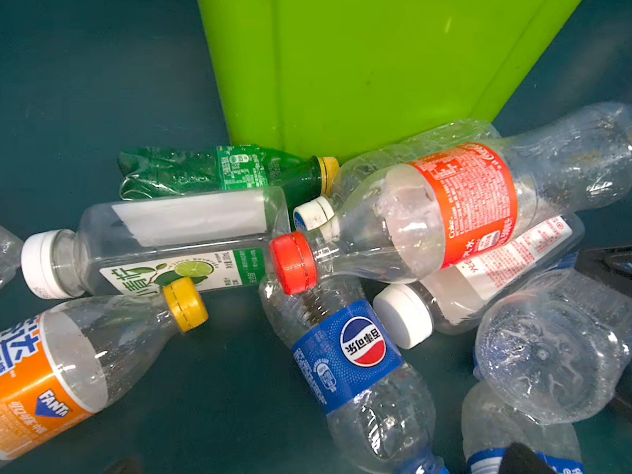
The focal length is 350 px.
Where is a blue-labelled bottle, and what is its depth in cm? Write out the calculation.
Location: (371, 391)
Opposite edges: (326, 414), (411, 368)
Apparent size = √((411 - 326)² + (414 - 368)²) = 97 px
Real size ≈ 5.2 cm
Distance = focal length × real size / apparent size = 350 × 5.2 / 97 = 18.8 cm
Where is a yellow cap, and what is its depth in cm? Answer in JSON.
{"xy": [186, 306], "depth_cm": 20.7}
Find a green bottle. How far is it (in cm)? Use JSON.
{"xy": [162, 171], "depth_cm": 23.1}
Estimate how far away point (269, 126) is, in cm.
26.0
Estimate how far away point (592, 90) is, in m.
0.386
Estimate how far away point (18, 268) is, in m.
0.232
